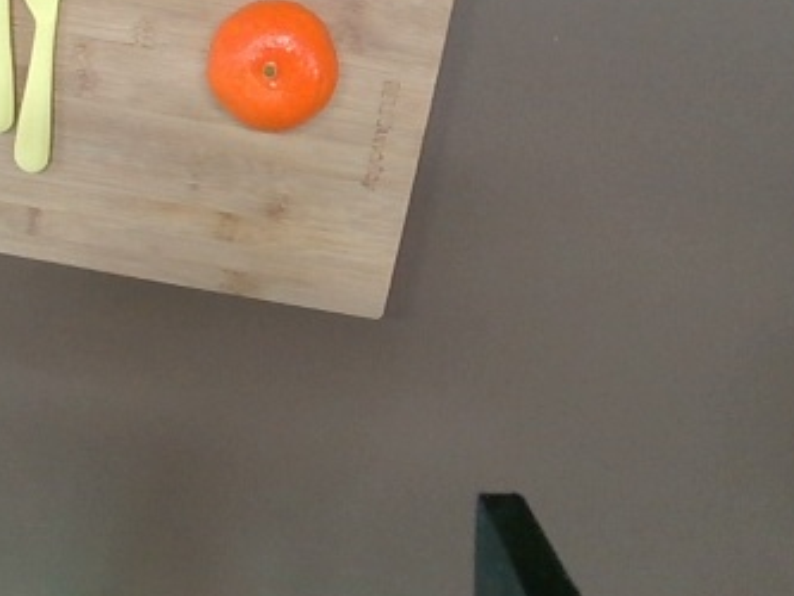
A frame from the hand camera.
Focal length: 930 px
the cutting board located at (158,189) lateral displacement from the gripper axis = 6 centimeters to the left
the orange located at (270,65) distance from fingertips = 36 centimeters
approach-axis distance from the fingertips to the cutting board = 42 centimeters
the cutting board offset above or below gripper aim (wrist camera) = 1 centimeter up
